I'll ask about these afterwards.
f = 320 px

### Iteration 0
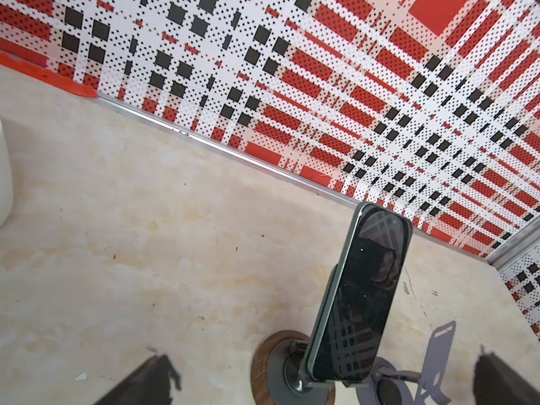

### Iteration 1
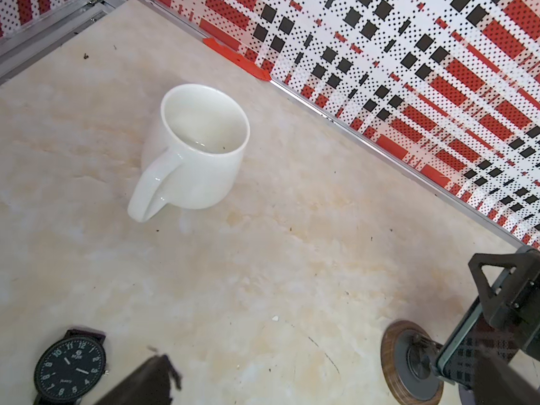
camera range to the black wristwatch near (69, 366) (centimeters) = 25
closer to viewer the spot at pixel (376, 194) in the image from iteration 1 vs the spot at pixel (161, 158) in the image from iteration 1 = spot at pixel (161, 158) in the image from iteration 1
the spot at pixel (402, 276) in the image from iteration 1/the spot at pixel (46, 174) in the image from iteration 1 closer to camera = spot at pixel (46, 174) in the image from iteration 1
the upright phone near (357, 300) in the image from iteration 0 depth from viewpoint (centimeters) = 27
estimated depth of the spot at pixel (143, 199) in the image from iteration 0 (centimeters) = 40
